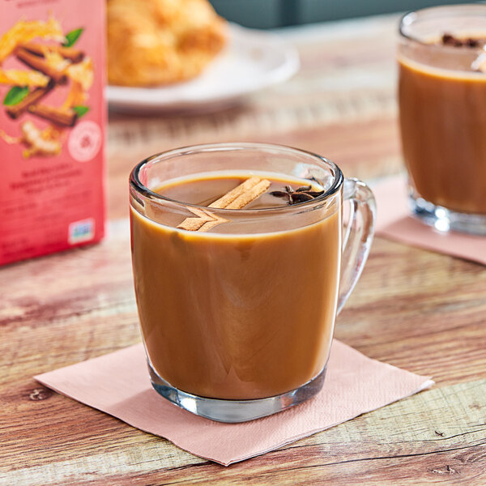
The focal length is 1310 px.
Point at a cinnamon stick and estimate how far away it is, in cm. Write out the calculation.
Pixel: (227, 202)
Edge pixels: (181, 228), (267, 180)
Apparent span = √((267 - 181)² + (228 - 180)²) = 98 px
Actual span ≈ 4.2 cm
Distance = focal length · actual span / apparent span = 1310 · 4.2 / 98 = 56.1 cm
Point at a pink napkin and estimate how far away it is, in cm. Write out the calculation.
Pixel: (246, 437)
Edge pixels: (39, 379), (428, 385)
Apparent span = √((428 - 39)² + (385 - 379)²) = 389 px
Actual span ≈ 17.1 cm
Distance = focal length · actual span / apparent span = 1310 · 17.1 / 389 = 57.6 cm
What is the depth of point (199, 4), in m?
1.04
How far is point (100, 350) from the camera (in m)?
0.62
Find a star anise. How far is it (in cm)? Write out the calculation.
Pixel: (297, 193)
Edge pixels: (270, 193), (323, 192)
Apparent span = √((323 - 270)² + (193 - 192)²) = 53 px
Actual span ≈ 2.3 cm
Distance = focal length · actual span / apparent span = 1310 · 2.3 / 53 = 56.8 cm
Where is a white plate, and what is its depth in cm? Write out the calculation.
Pixel: (219, 76)
Edge pixels: (110, 107), (295, 50)
Apparent span = √((295 - 110)² + (107 - 50)²) = 194 px
Actual span ≈ 14.6 cm
Distance = focal length · actual span / apparent span = 1310 · 14.6 / 194 = 98.6 cm
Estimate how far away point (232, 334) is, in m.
0.54
